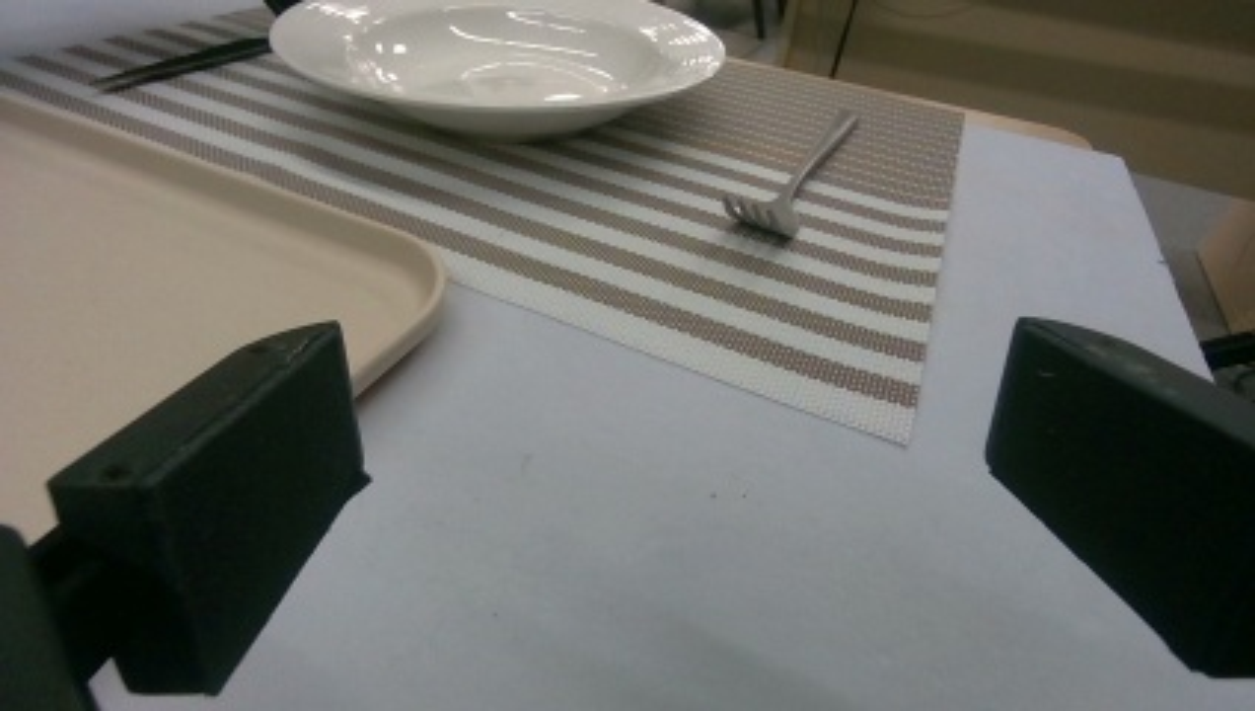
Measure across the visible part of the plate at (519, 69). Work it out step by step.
True span ≈ 17.4 cm
Edges: (297, 71), (714, 71)
Span in pixels = 714 - 297 = 417 px
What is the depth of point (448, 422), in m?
0.170
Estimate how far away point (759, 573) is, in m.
0.142
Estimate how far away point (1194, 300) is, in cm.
162.1
